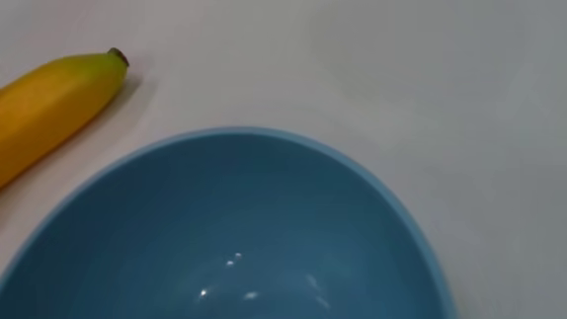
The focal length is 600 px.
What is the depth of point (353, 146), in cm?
27.5
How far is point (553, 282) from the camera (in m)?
0.227
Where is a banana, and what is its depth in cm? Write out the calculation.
Pixel: (53, 100)
Edges: (27, 74), (72, 134)
Span in the image = sqrt((72 - 27)^2 + (134 - 74)^2) = 75 px
True span ≈ 3.7 cm
Depth = focal length * true span / span in the image = 600 * 3.7 / 75 = 29.6 cm
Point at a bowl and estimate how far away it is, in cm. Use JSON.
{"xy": [224, 238], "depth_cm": 23.7}
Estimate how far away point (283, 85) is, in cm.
30.3
